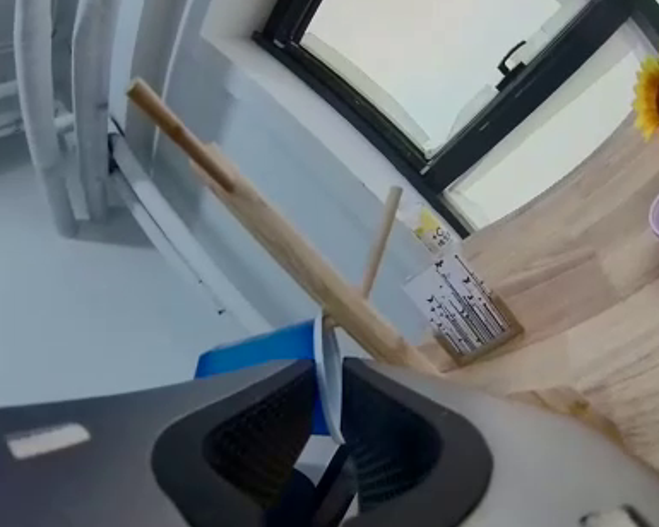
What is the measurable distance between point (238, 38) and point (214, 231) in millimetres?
857

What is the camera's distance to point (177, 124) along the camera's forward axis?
3.44 inches

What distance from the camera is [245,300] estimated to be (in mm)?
992

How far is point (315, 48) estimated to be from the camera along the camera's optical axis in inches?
31.52

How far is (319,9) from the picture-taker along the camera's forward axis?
0.69 m

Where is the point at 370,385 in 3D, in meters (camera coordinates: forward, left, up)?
(0.089, -0.015, -0.044)

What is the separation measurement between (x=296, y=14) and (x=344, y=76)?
301 mm

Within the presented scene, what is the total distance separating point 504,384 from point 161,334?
141.1 centimetres

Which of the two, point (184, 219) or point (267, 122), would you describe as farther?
point (184, 219)

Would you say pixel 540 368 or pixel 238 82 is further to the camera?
pixel 238 82

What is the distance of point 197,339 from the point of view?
126.4 centimetres

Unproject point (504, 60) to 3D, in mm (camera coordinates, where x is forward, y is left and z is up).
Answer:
(560, -546, 607)

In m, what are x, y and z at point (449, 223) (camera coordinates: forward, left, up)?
(0.848, -0.419, 0.134)

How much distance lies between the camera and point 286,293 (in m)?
1.12

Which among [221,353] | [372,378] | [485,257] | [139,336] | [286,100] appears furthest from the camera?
[139,336]

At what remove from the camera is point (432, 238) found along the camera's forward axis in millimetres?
603

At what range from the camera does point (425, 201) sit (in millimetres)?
835

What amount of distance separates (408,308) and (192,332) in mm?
1093

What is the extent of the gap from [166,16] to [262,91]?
607 mm

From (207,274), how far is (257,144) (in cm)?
53.8

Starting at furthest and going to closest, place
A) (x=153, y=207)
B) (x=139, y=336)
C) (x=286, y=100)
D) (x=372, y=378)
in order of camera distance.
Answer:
(x=139, y=336), (x=153, y=207), (x=286, y=100), (x=372, y=378)

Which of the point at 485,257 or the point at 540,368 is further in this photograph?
the point at 485,257

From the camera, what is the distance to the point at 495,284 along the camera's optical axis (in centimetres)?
39.7
